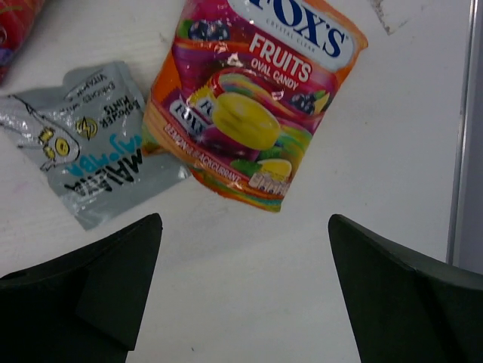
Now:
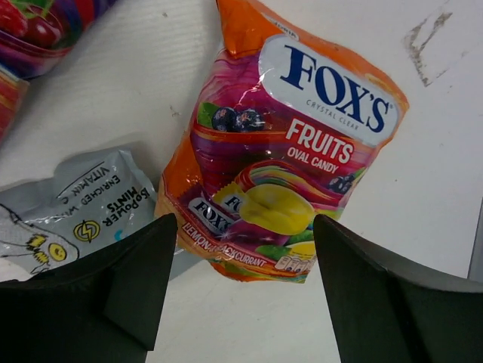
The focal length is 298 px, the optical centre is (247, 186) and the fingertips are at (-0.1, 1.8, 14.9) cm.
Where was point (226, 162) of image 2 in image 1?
[199, 68]
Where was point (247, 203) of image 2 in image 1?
[219, 110]
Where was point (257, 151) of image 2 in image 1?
[225, 59]
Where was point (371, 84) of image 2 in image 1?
[329, 19]
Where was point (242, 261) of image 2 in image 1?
[218, 172]
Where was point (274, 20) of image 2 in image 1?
out of view
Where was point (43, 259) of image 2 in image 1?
[50, 154]
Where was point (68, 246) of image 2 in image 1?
[71, 142]
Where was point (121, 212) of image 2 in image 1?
[115, 116]
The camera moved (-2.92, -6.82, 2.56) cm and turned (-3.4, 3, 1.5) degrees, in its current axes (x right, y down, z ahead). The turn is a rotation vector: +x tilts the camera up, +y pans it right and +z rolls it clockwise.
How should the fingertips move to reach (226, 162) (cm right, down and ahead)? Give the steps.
Same point in image 1: (199, 68)
Lens distortion: small
Without the rotation = (199, 68) rotated by (3.4, -3, -1.5) degrees = (178, 47)
Parallax in y = 47 − 162 = -115 px
Pixels from centre = 47 − 186 = -139 px
Depth = (focal length × move down − pixels from centre × move ahead) / parallax = (298 × (-6.82) − (-139) × 2.56) / (-115) = (-2032.36 − (-355.84)) / (-115) = -1676.52 / (-115) = 14.6 cm
Right of the camera = (x − centre x) × depth / focal length = (226 − 247) × 14.6 / 298 = -1.0 cm
Down from the camera = (y − centre y) × depth / focal length = (162 − 186) × 14.6 / 298 = -1.2 cm
From the fingertips = (right, down, depth) − fingertips = (-1.0, -1.2, 14.6) − (-0.1, 1.8, 14.9) = (-0.9, -3.0, -0.3) cm
Would closing now pinch that exact spot? no
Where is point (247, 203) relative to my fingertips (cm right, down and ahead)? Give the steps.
Same point in image 1: (219, 110)
Lens distortion: small
Without the rotation = (219, 110) rotated by (3.4, -3, -1.5) degrees = (200, 91)
Parallax in y = 91 − 203 = -112 px
Pixels from centre = 91 − 186 = -95 px
Depth = (focal length × move down − pixels from centre × move ahead) / parallax = (298 × (-6.82) − (-95) × 2.56) / (-112) = (-2032.36 − (-243.2)) / (-112) = -1789.16 / (-112) = 16.0 cm
Right of the camera = (x − centre x) × depth / focal length = (247 − 247) × 16.0 / 298 = 0.0 cm
Down from the camera = (y − centre y) × depth / focal length = (203 − 186) × 16.0 / 298 = 0.9 cm
From the fingertips = (right, down, depth) − fingertips = (0.0, 0.9, 16.0) − (-0.1, 1.8, 14.9) = (0.1, -0.9, 1.1) cm
Would closing now pinch that exact spot? maybe
